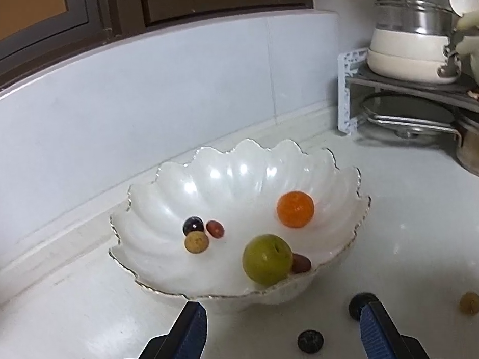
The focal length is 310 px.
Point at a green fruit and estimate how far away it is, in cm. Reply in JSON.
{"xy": [267, 259], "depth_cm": 28.5}
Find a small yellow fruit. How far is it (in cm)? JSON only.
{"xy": [471, 303], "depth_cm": 25.5}
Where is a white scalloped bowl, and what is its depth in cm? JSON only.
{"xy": [165, 208], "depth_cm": 39.0}
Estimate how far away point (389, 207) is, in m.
0.409
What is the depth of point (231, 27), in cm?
39.6
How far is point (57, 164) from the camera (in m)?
0.320
